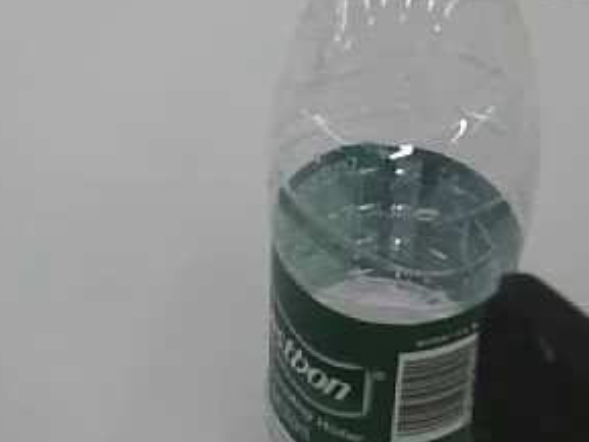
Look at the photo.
Q: How far into the scene is the green label at (x=390, y=381), counting from the camera? No need to be exact.
A: 23cm
Q: From where this photo was taken, how far away is the bottle at (x=402, y=202)? No need to be exact.
A: 21cm
Q: Which is the closer of the two, pixel (x=62, y=345) or pixel (x=227, y=157)?
A: pixel (x=62, y=345)
